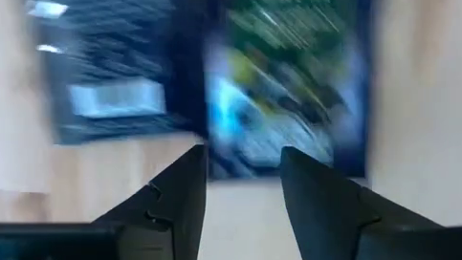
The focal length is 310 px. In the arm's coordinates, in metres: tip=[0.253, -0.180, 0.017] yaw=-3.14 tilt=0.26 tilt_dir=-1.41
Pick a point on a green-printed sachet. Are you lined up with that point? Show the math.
Green-printed sachet: at (291, 77)
Where the gripper would land: (248, 153)
Offset right in the image: about 0.016 m
Offset up in the image: about 0.030 m
Image right, in the arm's axes = (cos(yaw), sin(yaw)) = (cos(-3.14), sin(-3.14)) = (-1.000, -0.002)
Image up, in the arm's axes = (-sin(yaw), cos(yaw)) = (0.002, -1.000)
Move = offset right * image right + offset up * image up = 0.016 * (-1.000, -0.002) + 0.030 * (0.002, -1.000) = (-0.016, -0.030) m
Target = tip + move = (0.253, -0.180) + (-0.016, -0.030) = (0.237, -0.210) m
Distance to move = sqrt((-0.016)^2 + (-0.030)^2) = 0.034 m
Lined up (within 0.02 m)? 0.034 >= 0.02, so no
